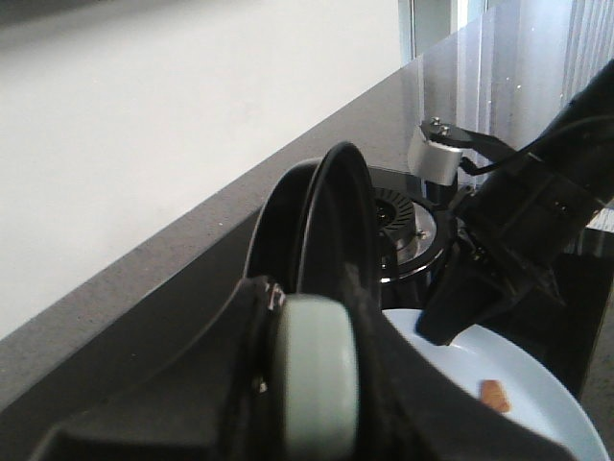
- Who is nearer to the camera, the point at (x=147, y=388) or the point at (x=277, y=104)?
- The point at (x=147, y=388)
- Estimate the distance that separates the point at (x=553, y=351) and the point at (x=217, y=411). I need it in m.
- 0.389 m
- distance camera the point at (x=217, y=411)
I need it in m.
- 0.062 m
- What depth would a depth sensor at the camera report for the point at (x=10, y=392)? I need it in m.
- 0.458 m
